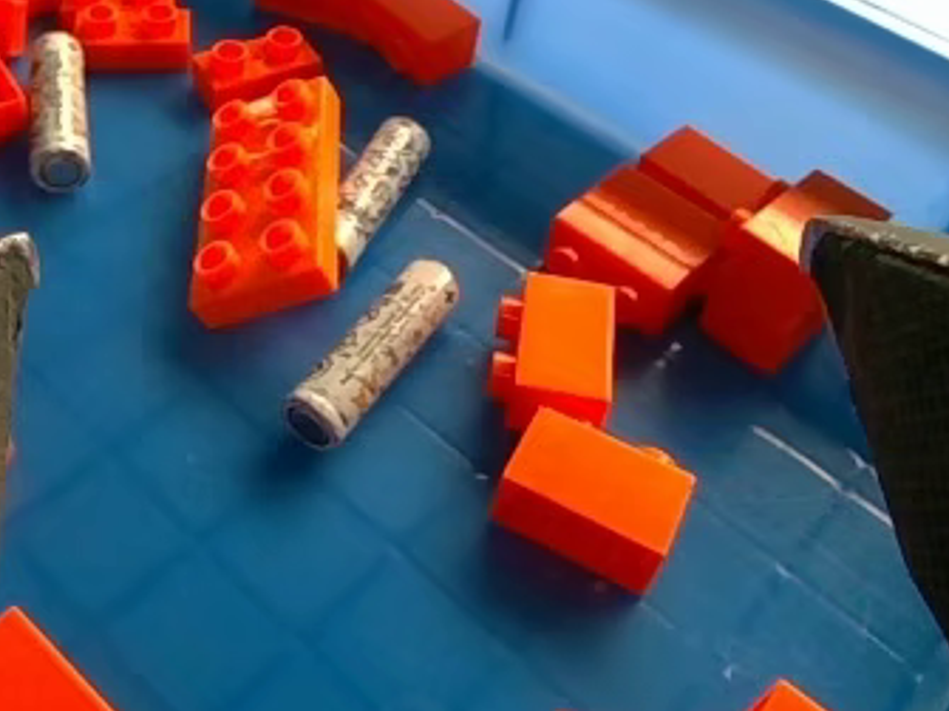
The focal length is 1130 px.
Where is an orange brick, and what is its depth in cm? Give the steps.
Pixel: (590, 497)
Edge pixels: (514, 456), (672, 535)
Span in the image = √((672 - 514)² + (535 - 456)²) = 177 px
Real span ≈ 2.9 cm
Depth = focal length × real span / span in the image = 1130 × 2.9 / 177 = 18.5 cm
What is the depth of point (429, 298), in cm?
22.8
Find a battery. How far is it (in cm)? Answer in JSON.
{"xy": [364, 363], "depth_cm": 21.5}
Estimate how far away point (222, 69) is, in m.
0.276
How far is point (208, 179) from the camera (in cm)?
24.9
